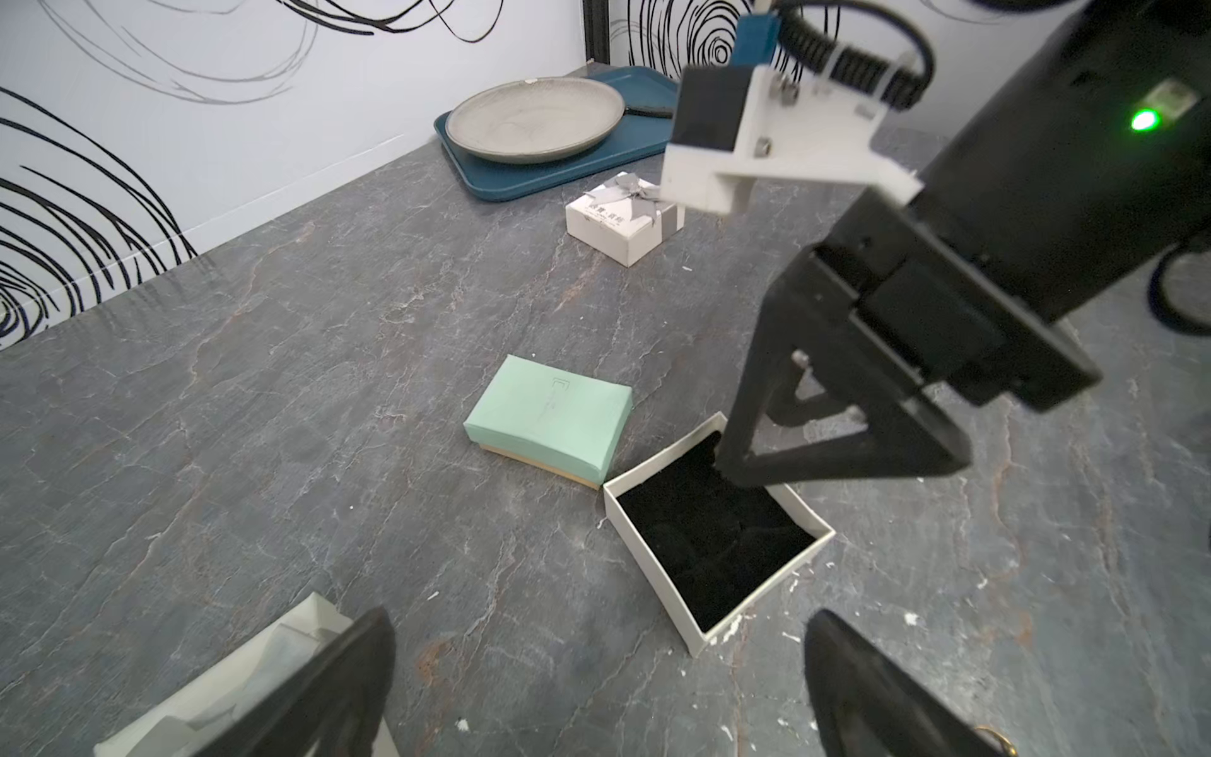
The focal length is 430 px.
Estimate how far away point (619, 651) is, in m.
0.187
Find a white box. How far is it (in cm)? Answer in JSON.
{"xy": [620, 229], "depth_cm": 34.1}
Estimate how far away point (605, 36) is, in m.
0.670
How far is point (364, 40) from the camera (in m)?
0.463
